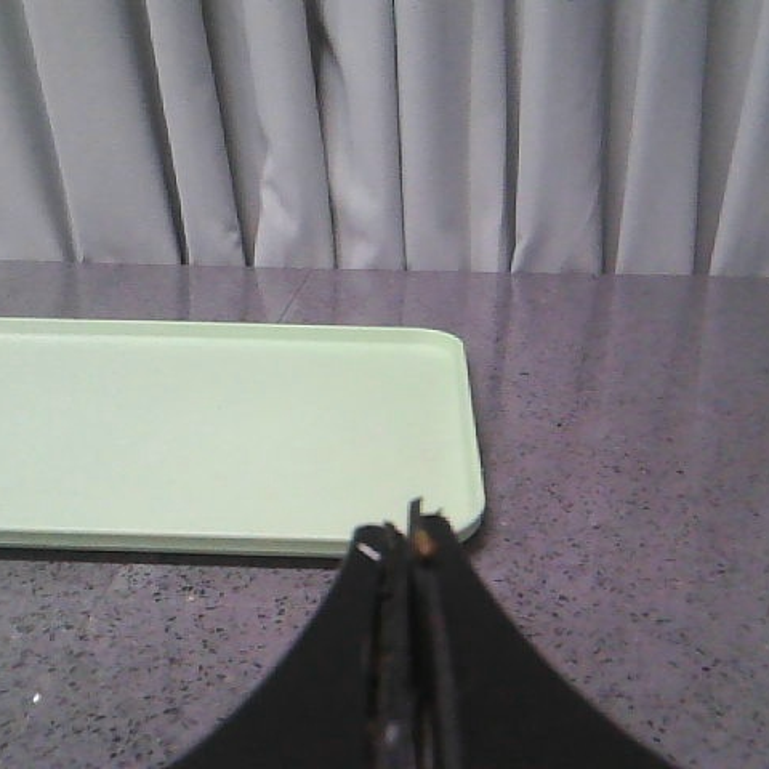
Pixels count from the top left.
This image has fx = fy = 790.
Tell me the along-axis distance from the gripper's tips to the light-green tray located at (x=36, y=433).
264 mm.
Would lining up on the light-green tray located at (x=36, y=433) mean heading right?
No.
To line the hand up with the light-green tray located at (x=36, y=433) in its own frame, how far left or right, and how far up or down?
Left by 183 mm; down by 102 mm.
